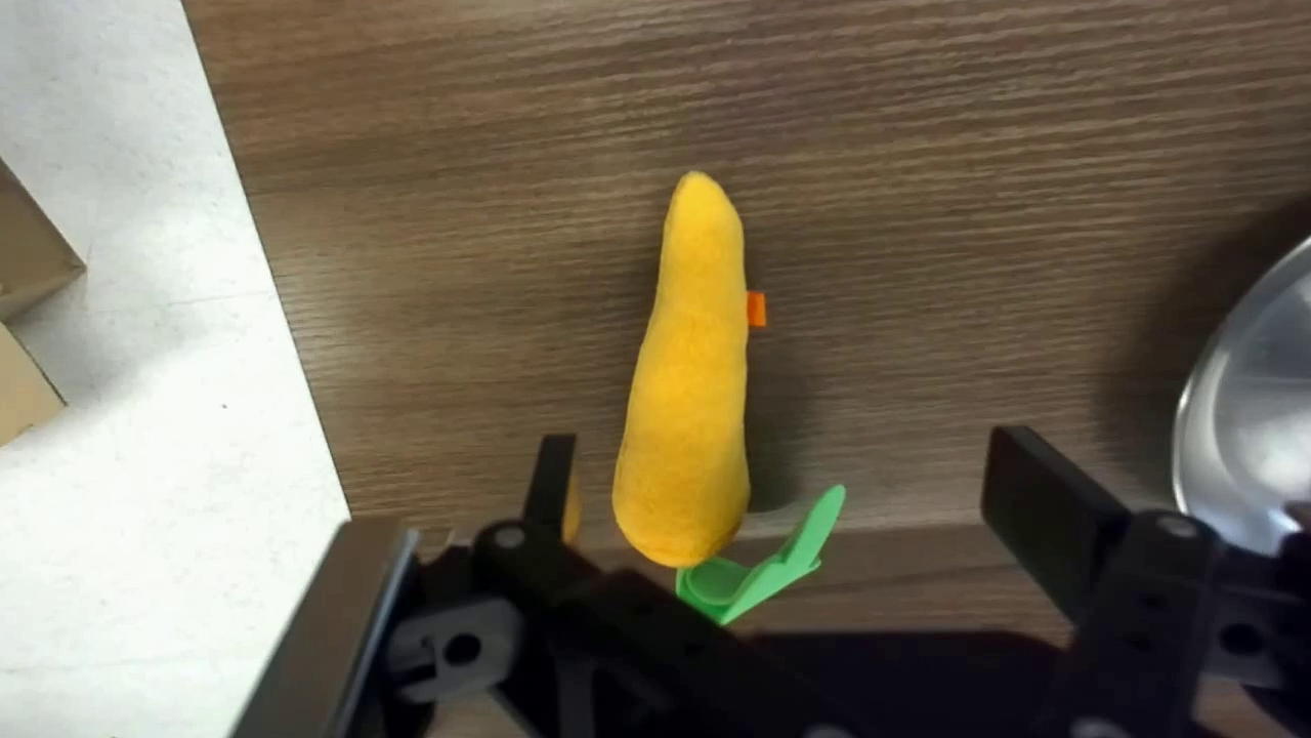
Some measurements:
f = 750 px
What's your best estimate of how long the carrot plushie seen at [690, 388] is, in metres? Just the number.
0.097

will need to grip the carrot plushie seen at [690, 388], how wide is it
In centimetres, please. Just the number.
3.0

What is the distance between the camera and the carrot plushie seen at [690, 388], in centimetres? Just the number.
19.1

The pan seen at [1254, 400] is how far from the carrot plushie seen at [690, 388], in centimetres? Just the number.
16.1

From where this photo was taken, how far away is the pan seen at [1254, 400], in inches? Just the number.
8.4

